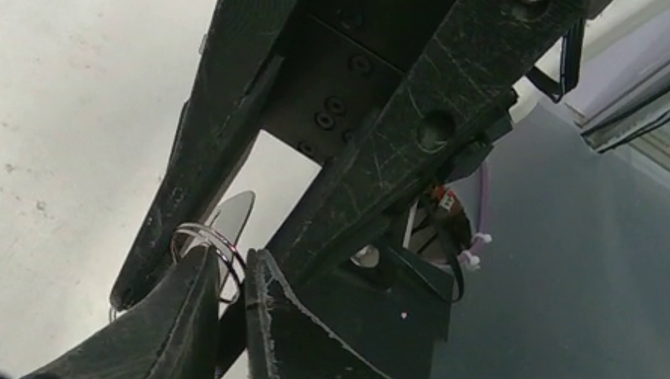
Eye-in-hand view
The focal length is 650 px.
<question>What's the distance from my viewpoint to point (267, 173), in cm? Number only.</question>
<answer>52.2</answer>
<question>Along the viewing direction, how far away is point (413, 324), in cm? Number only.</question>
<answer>51.4</answer>
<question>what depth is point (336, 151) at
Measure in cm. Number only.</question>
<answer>19.7</answer>
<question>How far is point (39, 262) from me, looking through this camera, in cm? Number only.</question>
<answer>38.6</answer>
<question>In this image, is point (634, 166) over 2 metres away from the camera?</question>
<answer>nope</answer>
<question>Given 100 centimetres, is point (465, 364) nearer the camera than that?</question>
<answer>yep</answer>
